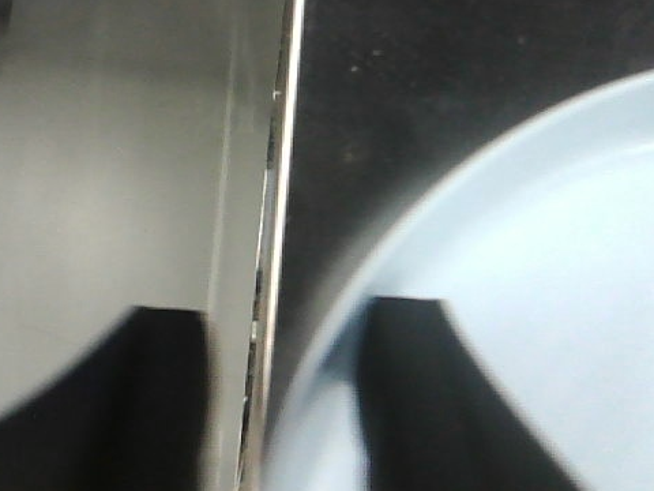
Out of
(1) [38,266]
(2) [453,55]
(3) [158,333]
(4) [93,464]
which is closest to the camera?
(4) [93,464]

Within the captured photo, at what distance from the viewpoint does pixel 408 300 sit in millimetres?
119

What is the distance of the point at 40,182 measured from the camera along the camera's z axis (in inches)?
35.37

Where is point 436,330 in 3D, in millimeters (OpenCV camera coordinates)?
(17, 13, 110)

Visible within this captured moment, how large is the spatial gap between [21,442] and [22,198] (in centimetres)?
90.8

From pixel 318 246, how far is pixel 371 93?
3.5 cm

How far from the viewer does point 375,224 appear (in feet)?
0.49

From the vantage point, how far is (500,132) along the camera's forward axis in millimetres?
143

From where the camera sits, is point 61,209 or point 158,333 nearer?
point 158,333

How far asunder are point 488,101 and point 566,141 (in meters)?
0.02

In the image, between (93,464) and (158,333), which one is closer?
(93,464)

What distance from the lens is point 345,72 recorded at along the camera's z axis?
0.13 meters

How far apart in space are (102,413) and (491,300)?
92 mm

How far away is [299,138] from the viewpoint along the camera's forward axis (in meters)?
0.15

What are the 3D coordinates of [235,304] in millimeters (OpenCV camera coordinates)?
(-125, 80, 918)

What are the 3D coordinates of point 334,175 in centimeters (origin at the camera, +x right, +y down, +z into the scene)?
(0.2, -1.5, 14.8)

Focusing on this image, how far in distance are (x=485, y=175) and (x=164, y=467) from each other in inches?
3.67

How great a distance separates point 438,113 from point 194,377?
0.236ft

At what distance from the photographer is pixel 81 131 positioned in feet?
2.98

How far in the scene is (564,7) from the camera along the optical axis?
139 mm

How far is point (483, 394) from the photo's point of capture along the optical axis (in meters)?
0.10

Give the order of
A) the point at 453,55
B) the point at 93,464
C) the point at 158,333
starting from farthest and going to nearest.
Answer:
1. the point at 453,55
2. the point at 158,333
3. the point at 93,464

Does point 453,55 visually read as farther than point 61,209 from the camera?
No
